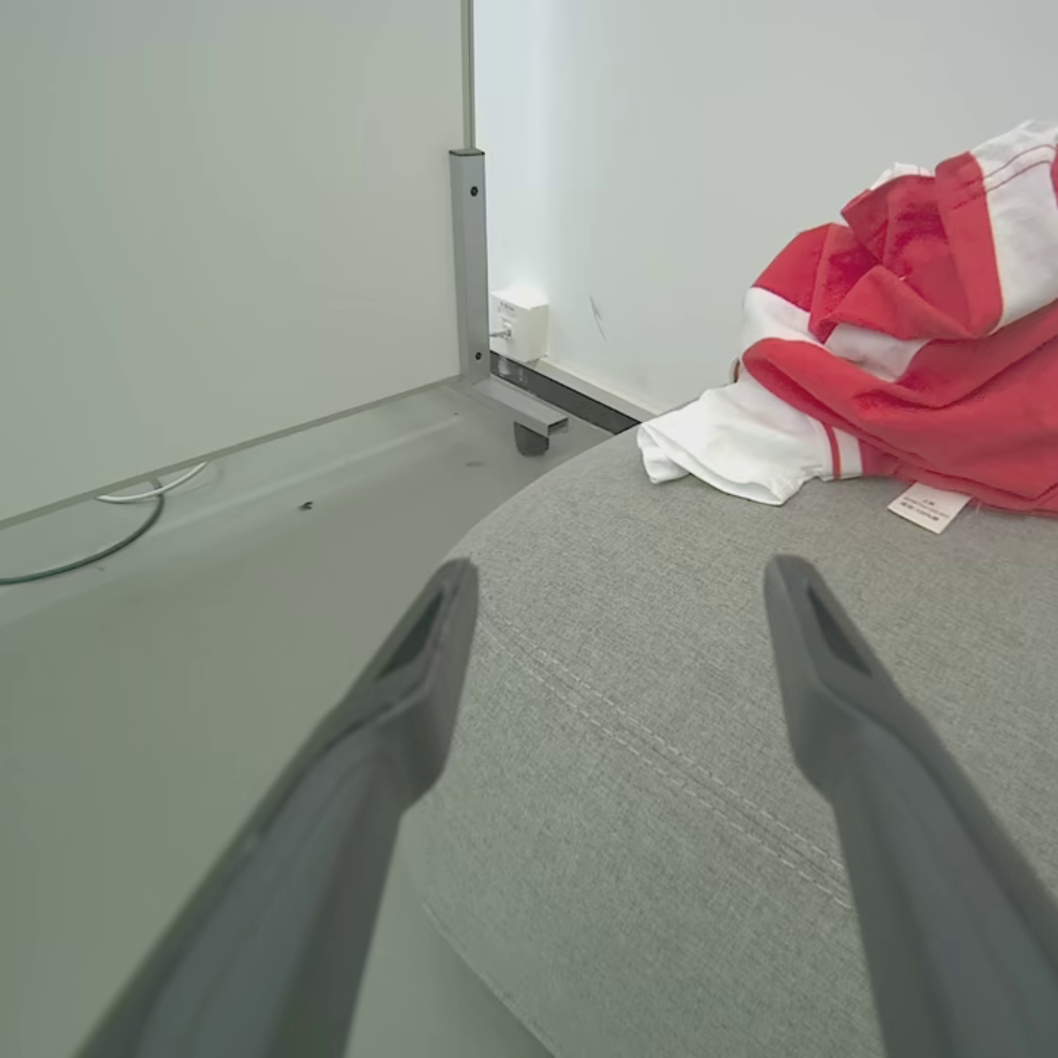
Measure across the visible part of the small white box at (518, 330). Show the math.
Physical size ≈ 10.4 cm
Edge pixels: (518, 288), (518, 360)
Apparent size = 360 - 288 = 72 px
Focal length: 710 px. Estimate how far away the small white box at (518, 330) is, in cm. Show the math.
Depth = focal length * physical size / apparent size = 710 * 10.4 / 72 = 102.6 cm
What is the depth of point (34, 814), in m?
0.520
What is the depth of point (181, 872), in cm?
49.6
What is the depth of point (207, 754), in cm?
58.1
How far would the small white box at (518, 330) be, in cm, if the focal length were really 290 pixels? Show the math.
Depth = focal length * physical size / apparent size = 290 * 10.4 / 72 = 41.9 cm
